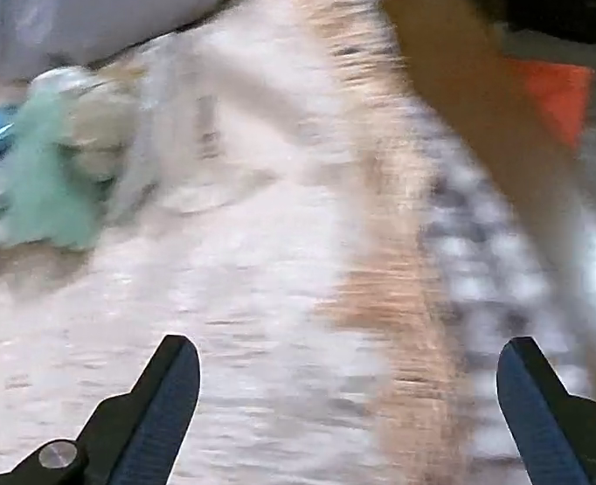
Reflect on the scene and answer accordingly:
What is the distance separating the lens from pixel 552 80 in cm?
76.2

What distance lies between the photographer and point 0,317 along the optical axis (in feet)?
0.995

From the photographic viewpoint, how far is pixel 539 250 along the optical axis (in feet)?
0.694

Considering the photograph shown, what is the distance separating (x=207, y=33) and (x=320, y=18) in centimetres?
8.9

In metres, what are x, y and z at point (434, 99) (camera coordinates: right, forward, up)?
(0.077, 0.289, 0.081)

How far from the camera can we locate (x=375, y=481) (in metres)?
0.166

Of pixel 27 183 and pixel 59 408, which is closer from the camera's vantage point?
pixel 59 408

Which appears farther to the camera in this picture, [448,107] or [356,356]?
[448,107]

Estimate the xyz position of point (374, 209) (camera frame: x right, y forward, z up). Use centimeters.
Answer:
(3.4, 23.6, 1.5)

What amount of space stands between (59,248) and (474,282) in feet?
0.832

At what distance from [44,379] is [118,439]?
199 mm

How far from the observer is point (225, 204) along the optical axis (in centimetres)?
28.1

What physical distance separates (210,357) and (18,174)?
0.187 m

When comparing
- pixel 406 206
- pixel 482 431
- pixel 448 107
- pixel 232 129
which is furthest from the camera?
pixel 232 129

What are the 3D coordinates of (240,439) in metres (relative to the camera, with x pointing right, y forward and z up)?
(-0.022, 0.193, -0.074)

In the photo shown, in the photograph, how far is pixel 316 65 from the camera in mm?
304

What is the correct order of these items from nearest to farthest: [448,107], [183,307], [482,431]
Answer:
1. [482,431]
2. [183,307]
3. [448,107]

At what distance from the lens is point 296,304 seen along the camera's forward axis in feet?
0.730

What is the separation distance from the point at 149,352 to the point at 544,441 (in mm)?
184

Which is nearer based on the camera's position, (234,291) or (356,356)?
(356,356)

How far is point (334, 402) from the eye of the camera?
0.187 metres

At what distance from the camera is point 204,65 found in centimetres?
34.9

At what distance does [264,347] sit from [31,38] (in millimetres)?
328
